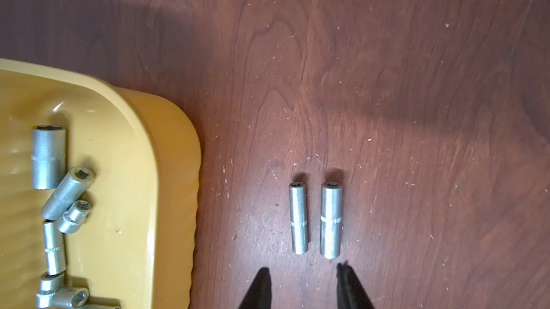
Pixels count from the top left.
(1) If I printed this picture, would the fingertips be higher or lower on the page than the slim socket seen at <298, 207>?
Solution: lower
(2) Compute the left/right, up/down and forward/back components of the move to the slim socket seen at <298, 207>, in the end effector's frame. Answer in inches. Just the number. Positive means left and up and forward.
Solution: 0.4, -1.2, 3.0
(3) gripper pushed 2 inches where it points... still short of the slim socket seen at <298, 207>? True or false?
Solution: true
